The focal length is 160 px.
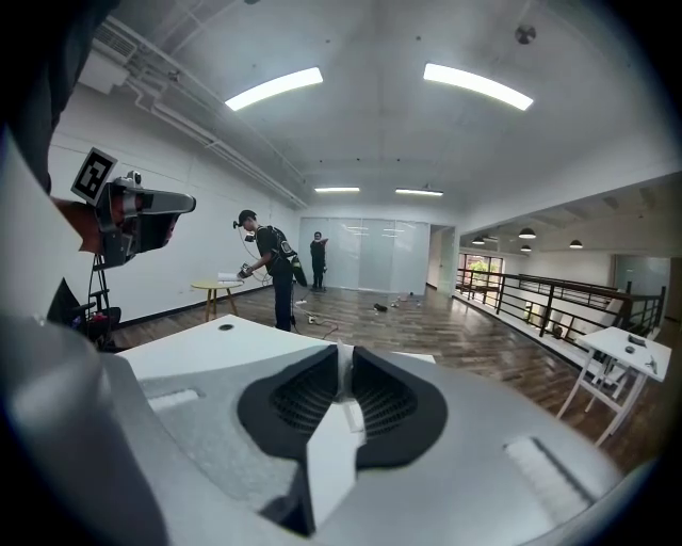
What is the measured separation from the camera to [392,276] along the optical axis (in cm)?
484.4

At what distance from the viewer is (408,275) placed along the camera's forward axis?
4.759 metres

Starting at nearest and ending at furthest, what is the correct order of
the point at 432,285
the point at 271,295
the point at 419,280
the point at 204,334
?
the point at 204,334 → the point at 271,295 → the point at 419,280 → the point at 432,285

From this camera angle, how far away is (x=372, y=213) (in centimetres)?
482.8

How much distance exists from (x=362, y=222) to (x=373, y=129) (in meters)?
2.657

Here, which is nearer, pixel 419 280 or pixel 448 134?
pixel 448 134

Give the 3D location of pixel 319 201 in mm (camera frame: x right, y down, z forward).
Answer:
(-900, -2319, 5099)

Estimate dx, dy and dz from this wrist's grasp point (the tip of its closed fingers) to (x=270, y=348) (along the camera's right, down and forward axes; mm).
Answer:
(-237, 195, 358)

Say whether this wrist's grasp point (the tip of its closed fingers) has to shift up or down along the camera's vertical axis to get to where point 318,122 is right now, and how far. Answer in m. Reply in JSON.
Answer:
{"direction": "up", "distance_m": 2.865}

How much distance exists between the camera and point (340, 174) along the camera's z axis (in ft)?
14.307

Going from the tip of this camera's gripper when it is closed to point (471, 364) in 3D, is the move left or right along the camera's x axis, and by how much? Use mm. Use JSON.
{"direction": "right", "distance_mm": 1345}

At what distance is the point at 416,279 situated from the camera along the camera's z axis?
4726 millimetres

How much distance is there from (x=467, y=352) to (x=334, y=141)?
14.531ft

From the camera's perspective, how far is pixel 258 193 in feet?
11.207

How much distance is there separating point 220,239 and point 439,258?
628.8 cm

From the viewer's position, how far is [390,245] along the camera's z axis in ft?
15.760

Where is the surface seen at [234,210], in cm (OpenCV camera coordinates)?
(-230.1, -124.7, 286.2)

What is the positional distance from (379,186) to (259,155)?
3.499 m

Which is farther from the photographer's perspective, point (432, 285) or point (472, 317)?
point (432, 285)

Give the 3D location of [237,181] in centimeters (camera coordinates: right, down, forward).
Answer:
(-227.0, -185.3, 275.5)

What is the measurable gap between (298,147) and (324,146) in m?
0.608

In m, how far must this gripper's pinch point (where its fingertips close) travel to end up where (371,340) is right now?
2.059

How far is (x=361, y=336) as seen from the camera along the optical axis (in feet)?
6.770

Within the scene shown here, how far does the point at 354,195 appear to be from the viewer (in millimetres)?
4882

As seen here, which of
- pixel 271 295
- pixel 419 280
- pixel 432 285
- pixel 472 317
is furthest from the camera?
pixel 432 285

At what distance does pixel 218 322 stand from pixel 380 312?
2818 millimetres
